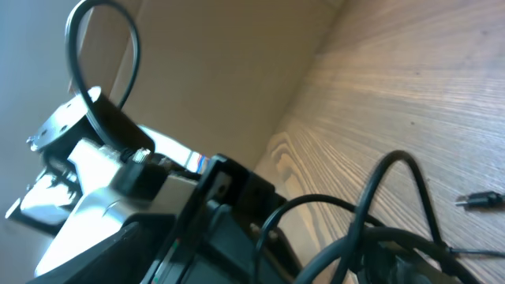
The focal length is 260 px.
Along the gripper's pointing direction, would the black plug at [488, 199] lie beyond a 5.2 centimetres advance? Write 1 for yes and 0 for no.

1

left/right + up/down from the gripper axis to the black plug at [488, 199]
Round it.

The in-plane displacement from the gripper axis to the black plug at [488, 199] amounts to 8 inches right and 3 inches down.

